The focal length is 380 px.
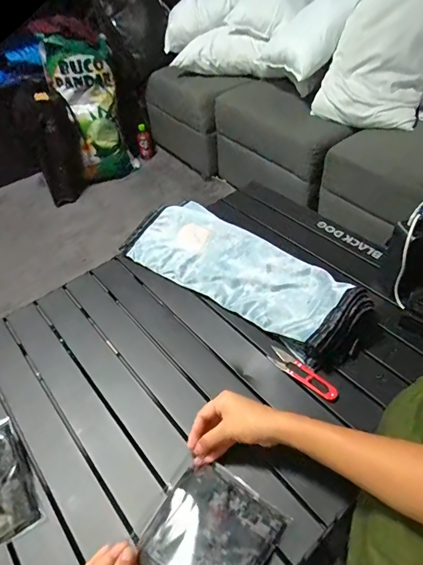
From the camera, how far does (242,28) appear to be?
1.400 m

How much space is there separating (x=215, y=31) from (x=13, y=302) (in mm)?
1231

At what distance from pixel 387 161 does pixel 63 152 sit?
1.307 meters

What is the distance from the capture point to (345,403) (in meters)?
0.541

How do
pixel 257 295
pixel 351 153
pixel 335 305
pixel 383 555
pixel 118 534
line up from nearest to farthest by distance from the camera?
pixel 383 555 → pixel 118 534 → pixel 335 305 → pixel 257 295 → pixel 351 153

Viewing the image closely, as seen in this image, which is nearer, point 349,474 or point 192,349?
point 349,474

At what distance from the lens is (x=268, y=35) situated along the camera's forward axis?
4.700ft

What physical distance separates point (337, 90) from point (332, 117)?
8.6cm

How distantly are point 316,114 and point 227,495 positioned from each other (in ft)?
3.868

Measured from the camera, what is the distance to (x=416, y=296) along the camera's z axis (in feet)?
2.011

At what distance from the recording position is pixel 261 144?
1.365 m

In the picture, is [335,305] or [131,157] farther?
[131,157]

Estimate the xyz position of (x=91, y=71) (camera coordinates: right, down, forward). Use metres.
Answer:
(-0.484, -0.854, 1.533)

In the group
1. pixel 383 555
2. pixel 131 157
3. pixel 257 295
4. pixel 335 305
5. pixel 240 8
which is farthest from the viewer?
pixel 131 157

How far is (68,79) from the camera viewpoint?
1.522 meters

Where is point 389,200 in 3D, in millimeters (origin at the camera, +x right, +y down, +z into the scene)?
(502, -231, 1071)

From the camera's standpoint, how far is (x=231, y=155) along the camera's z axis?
151.9cm

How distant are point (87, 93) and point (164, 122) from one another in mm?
335

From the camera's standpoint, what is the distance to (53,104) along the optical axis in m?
1.579

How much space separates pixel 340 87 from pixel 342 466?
43.49 inches

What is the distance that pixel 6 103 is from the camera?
64.32 inches

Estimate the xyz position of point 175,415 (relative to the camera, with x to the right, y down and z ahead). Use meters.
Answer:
(-0.053, 0.191, 0.548)
